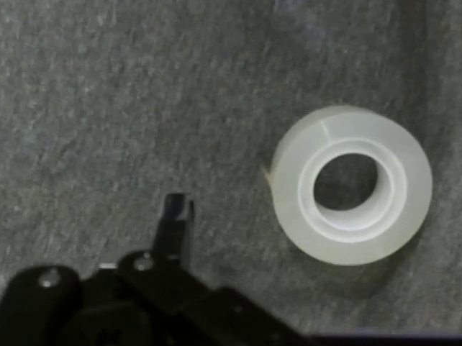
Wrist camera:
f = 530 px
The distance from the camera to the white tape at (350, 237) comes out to 18.8 cm.
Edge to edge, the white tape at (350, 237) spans 5.7 cm.
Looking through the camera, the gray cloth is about 18.9 cm away.
